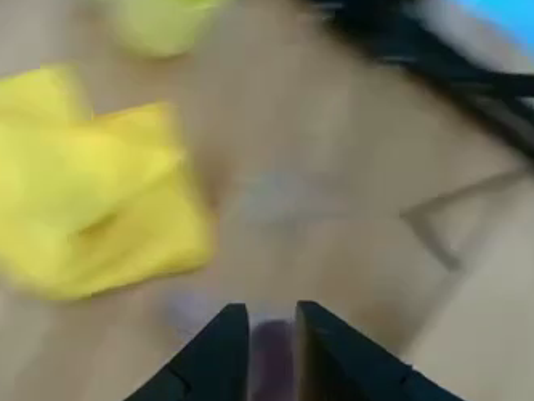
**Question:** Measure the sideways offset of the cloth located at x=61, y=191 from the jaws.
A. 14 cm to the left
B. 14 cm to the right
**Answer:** A.

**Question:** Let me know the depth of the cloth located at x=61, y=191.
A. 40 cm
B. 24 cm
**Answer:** A.

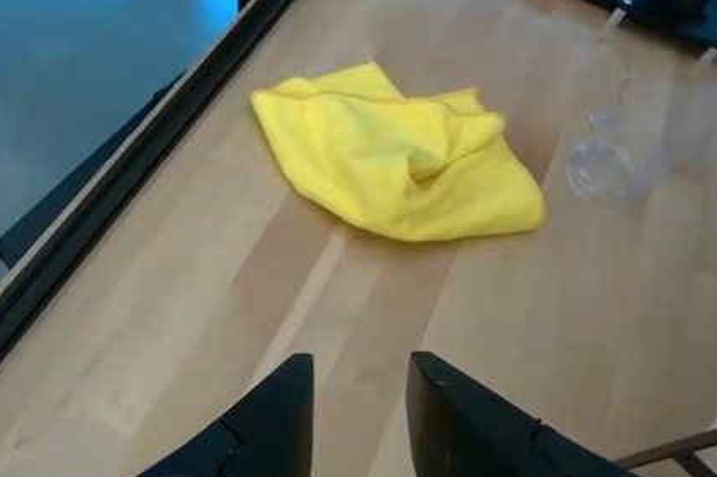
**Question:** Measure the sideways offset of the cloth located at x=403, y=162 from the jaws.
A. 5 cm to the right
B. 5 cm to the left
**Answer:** A.

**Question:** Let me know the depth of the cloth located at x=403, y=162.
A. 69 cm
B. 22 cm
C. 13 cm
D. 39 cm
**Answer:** D.

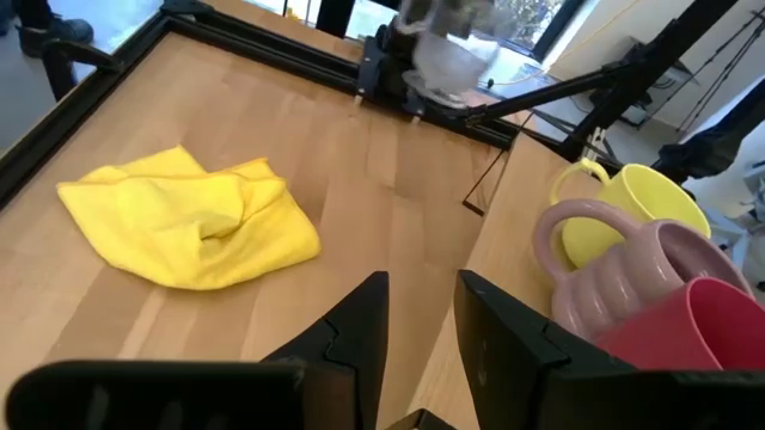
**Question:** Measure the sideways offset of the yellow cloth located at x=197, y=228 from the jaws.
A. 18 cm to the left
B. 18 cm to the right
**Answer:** A.

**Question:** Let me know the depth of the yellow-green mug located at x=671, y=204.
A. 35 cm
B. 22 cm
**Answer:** A.

